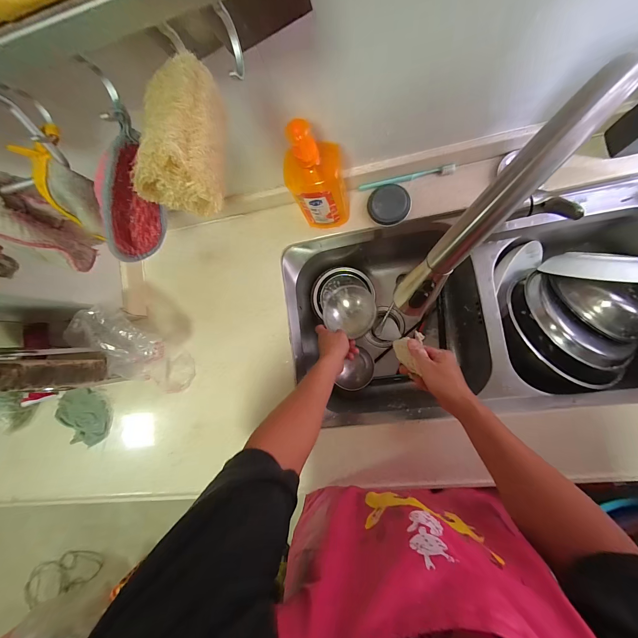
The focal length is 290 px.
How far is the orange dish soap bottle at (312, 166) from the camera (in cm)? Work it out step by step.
Edges: (303, 118), (320, 228)
True span ≈ 18.7 cm
Span in the image = sqrt((320 - 303)^2 + (228 - 118)^2) = 111 px
Distance = focal length * true span / span in the image = 290 * 18.7 / 111 = 48.9 cm
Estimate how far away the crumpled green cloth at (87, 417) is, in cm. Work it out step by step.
Edges: (87, 387), (87, 447)
True span ≈ 14.0 cm
Span in the image = 447 - 387 = 60 px
Distance = focal length * true span / span in the image = 290 * 14.0 / 60 = 67.7 cm
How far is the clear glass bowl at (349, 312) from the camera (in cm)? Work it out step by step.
Edges: (350, 284), (350, 339)
True span ≈ 12.9 cm
Span in the image = 339 - 284 = 55 px
Distance = focal length * true span / span in the image = 290 * 12.9 / 55 = 68.0 cm
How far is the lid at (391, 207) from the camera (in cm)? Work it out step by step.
Edges: (366, 204), (411, 204)
True span ≈ 8.8 cm
Span in the image = 411 - 366 = 45 px
Distance = focal length * true span / span in the image = 290 * 8.8 / 45 = 56.7 cm
